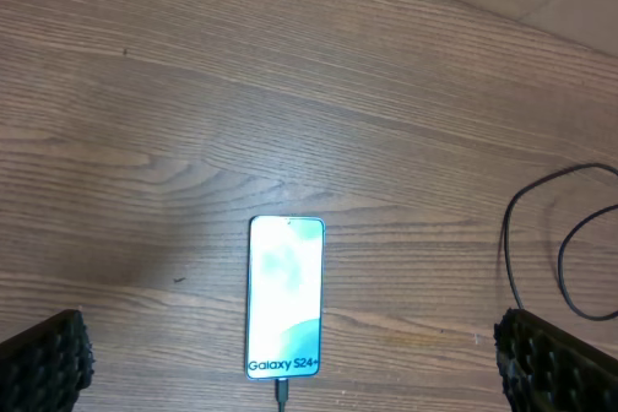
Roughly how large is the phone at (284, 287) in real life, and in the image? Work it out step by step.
Real span: about 15.6 cm
Edges: (282, 377), (287, 217)
Span in pixels = sqrt((287 - 282)^2 + (377 - 217)^2) = 160 px
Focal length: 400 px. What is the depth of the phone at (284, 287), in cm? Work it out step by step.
Depth = focal length * real span / span in pixels = 400 * 15.6 / 160 = 39.0 cm
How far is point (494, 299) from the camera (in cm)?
46.7
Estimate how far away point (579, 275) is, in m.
0.502
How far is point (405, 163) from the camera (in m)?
0.442
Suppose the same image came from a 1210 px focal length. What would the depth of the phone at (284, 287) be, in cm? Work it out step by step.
Depth = focal length * real span / span in pixels = 1210 * 15.6 / 160 = 118.0 cm
